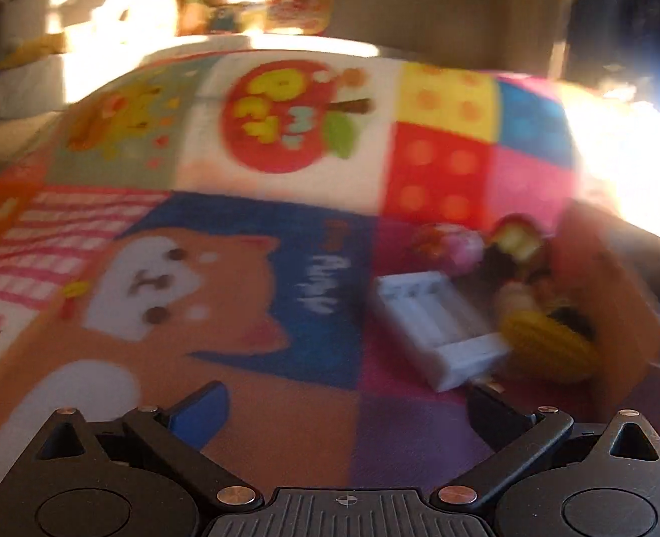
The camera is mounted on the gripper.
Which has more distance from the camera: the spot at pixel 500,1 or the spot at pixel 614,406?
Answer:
Looks like the spot at pixel 500,1.
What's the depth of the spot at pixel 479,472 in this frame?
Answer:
6.4 centimetres or so.
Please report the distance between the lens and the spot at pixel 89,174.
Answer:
Roughly 34.4 centimetres from the viewpoint.
